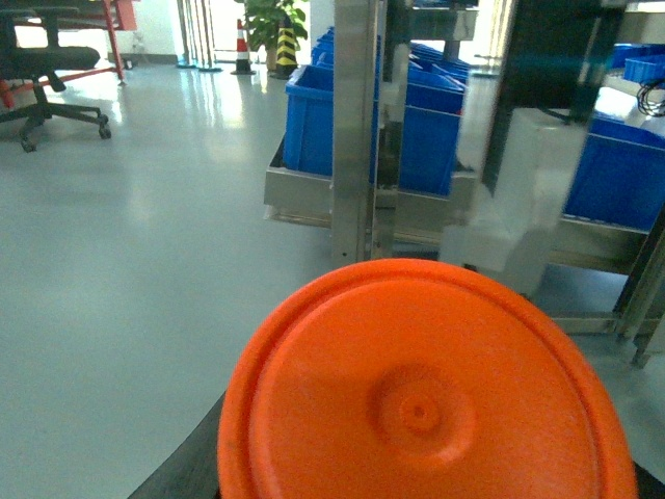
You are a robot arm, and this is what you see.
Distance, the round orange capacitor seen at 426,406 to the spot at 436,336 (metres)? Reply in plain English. The estimated distance from the spot at 436,336 to the round orange capacitor seen at 426,406 is 0.012 m.
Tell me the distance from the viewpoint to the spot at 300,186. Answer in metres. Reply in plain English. The distance between the camera and the spot at 300,186 comes out to 0.803 m.
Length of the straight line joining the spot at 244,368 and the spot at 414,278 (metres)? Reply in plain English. The distance of the spot at 244,368 from the spot at 414,278 is about 0.032 m.
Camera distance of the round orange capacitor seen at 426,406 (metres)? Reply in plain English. The round orange capacitor seen at 426,406 appears at a camera distance of 0.070 m.
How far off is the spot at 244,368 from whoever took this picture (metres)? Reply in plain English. The camera sees the spot at 244,368 at a depth of 0.069 m.
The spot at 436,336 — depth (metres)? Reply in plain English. The z-distance from the camera to the spot at 436,336 is 0.070 m.
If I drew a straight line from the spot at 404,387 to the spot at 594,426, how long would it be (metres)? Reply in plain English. As the crow flies, the spot at 404,387 to the spot at 594,426 is 0.030 m.
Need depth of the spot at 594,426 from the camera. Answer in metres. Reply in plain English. Judging by eye, the spot at 594,426 is 0.065 m from the camera.
